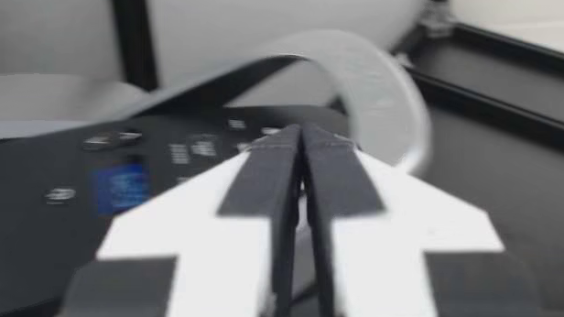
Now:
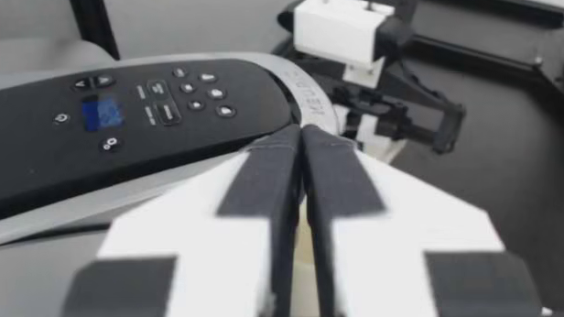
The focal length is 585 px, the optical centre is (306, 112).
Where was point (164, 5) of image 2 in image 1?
[218, 45]
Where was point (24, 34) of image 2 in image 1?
[55, 66]
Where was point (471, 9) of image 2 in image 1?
[557, 75]
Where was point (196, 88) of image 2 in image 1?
hidden
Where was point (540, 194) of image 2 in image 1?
out of view
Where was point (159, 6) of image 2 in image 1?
[213, 45]
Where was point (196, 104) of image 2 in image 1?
hidden
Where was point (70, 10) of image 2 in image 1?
[112, 42]
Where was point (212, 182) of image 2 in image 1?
on the gripper
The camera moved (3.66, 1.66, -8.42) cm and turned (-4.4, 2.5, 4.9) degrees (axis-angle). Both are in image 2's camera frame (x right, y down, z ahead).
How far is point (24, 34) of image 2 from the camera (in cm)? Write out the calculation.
Same point in image 1: (55, 66)
Lens distortion: small
Corrected for the turn = (55, 66) rotated by (4.4, -2.5, -4.9) degrees = (17, 43)
Disparity in y = 43 - 34 = 9 px, too small to triangulate
Depth ≈ 44.9 cm
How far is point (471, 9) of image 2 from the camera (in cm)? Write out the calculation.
Same point in image 1: (557, 75)
Lens distortion: small
Corrected for the turn = (557, 75) rotated by (4.4, -2.5, -4.9) degrees = (524, 11)
Disparity in x = 524 - 471 = 53 px
Pixels from centre = 524 - 306 = 218 px
Depth = (focal length · move right - pixels from centre · move ahead) / disparity = (585 · 3.66 - 218 · (-8.42)) / 53 = (2141.1 - (-1835.56)) / 53 = 3976.66 / 53 = 75.0 cm
